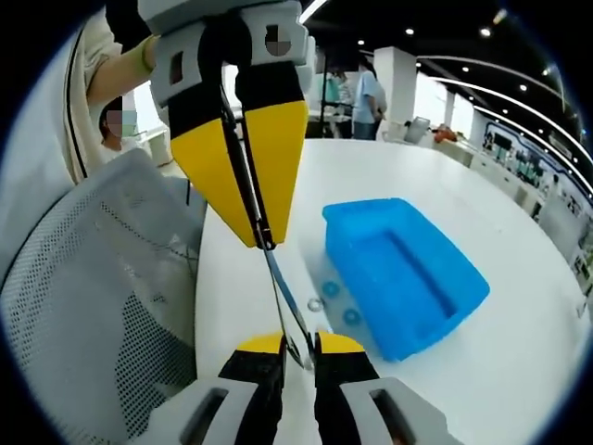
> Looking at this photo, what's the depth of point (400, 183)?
about 0.410 m
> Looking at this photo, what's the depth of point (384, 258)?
about 0.220 m
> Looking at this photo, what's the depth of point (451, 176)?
about 0.519 m
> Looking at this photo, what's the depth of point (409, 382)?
about 0.110 m
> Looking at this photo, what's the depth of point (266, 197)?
about 0.059 m
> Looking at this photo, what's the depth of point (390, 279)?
about 0.196 m
